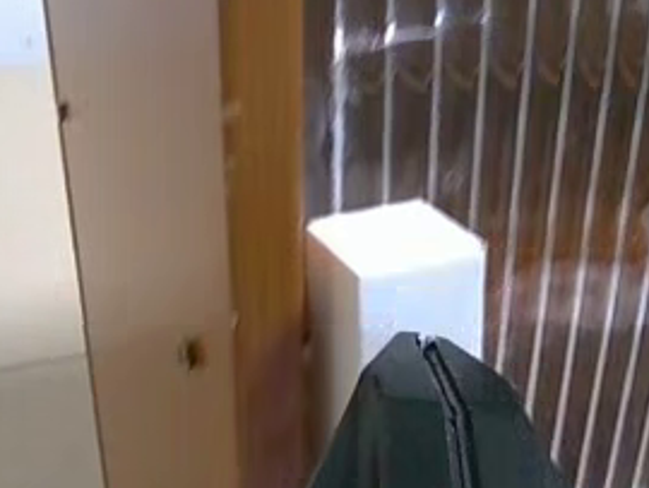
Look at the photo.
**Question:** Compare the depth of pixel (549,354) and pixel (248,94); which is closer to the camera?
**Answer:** Pixel (248,94).

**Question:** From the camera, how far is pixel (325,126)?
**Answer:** Around 0.104 meters.

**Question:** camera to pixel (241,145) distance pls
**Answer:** Around 0.098 meters.

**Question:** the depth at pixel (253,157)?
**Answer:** Around 0.099 meters.

